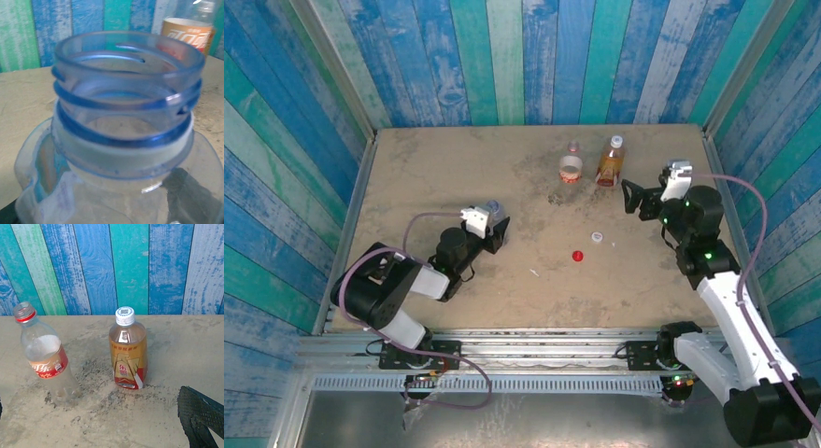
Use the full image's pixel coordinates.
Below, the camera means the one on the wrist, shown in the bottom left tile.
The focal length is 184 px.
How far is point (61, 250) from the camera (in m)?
0.529
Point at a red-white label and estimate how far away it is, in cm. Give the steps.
Position in the image: (47, 360)
Edges: (36, 372), (66, 356)
Apparent span = sqrt((66 - 36)**2 + (372 - 356)**2) = 34 px
True span ~ 5.6 cm
Distance from the camera = focal length * true span / apparent span = 184 * 5.6 / 34 = 30.3 cm
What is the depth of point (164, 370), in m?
0.408
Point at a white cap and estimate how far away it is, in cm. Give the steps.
Position in the image: (125, 315)
Edges: (124, 306), (125, 326)
Apparent span = sqrt((125 - 124)**2 + (326 - 306)**2) = 20 px
True span ~ 3.3 cm
Distance from the camera = focal length * true span / apparent span = 184 * 3.3 / 20 = 30.4 cm
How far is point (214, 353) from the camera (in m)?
0.413
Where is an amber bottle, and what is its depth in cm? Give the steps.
Position in the image: (127, 350)
Edges: (110, 349), (146, 347)
Apparent span = sqrt((146 - 110)**2 + (349 - 347)**2) = 36 px
True span ~ 6.3 cm
Distance from the camera = focal length * true span / apparent span = 184 * 6.3 / 36 = 32.2 cm
